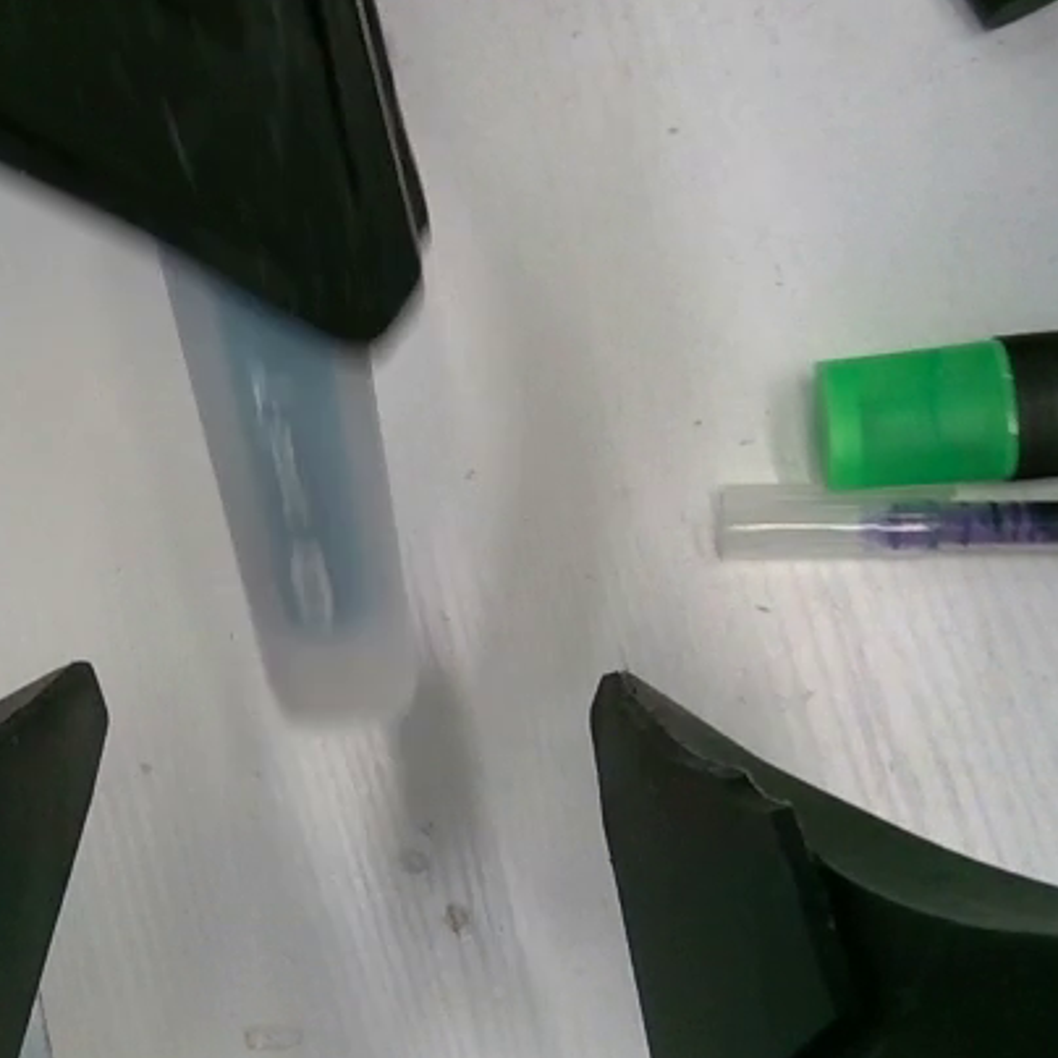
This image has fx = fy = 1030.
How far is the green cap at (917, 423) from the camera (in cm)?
19.7
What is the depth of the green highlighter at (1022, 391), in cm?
18.9
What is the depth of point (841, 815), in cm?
9.2
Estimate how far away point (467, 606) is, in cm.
22.6
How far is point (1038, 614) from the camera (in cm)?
19.5
